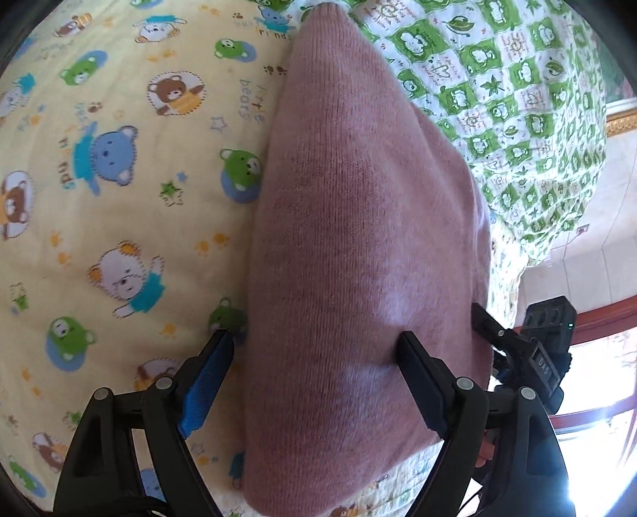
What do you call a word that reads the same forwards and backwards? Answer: A palindrome
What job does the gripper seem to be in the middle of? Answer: Folding or handling knitted clothing
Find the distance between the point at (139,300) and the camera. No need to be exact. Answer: 9 centimetres
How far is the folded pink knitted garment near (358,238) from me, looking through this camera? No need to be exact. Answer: 9 centimetres
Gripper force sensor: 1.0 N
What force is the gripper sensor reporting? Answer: The gripper force sensor reports 1.0 N.
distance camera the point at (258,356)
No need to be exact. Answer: 9 centimetres
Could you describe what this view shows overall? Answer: A folded pink knitted item lies on pale yellow fabric printed with cartoon bears, with green and white patterned fabric beside it. Black gripper jaws with blue pads reach in from the bottom of the view. A bright window with a reddish-brown frame is partly visible at the right.
